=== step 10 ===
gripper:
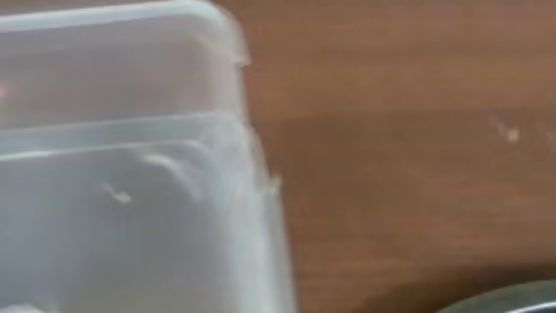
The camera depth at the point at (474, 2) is 35.7 cm.
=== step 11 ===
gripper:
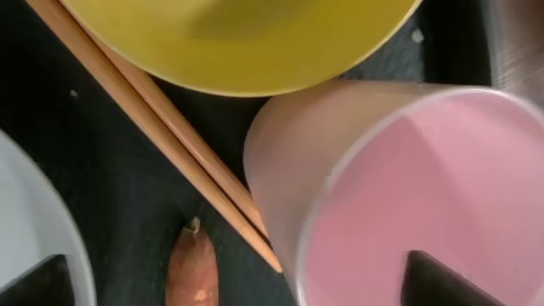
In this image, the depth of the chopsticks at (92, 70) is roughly 15.6 cm.
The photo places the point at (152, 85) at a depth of 16.3 cm.
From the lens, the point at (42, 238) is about 16.5 cm away.
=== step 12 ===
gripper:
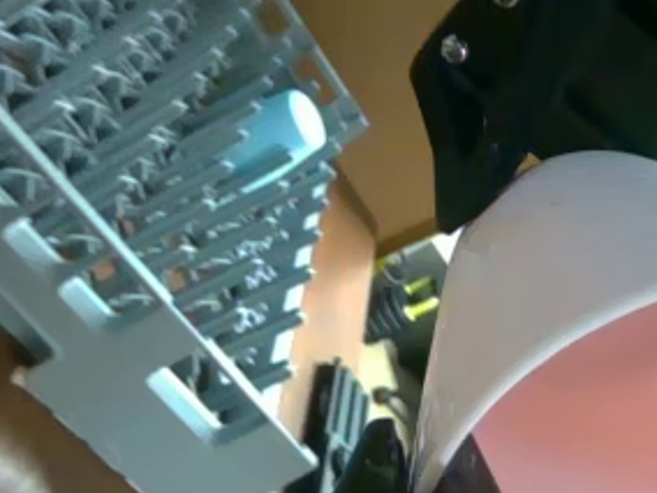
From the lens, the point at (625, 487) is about 13.7 cm away.
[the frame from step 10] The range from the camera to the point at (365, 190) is 30.2 cm.
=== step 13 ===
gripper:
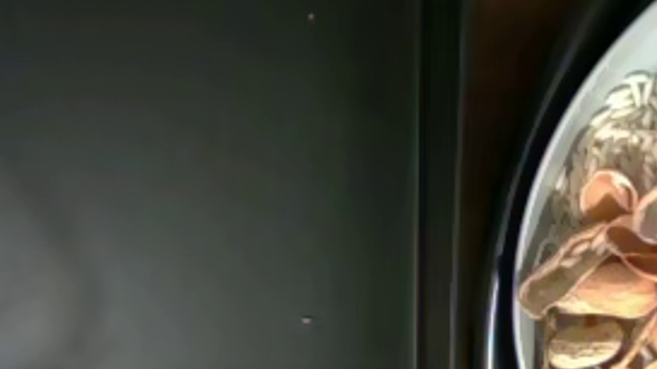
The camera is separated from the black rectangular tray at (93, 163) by 20.8 cm.
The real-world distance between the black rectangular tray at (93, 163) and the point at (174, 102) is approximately 2.6 cm.
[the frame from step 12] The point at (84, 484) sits 44.6 cm from the camera.
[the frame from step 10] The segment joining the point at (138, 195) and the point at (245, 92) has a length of 8.4 cm.
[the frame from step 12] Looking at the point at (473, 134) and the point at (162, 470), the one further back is the point at (162, 470).
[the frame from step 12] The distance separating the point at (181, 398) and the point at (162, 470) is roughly 5.1 cm.
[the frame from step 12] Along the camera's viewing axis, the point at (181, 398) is 44.7 cm out.
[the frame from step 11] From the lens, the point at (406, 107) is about 10.4 cm away.
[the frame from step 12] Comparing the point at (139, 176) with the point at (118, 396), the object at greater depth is the point at (139, 176).
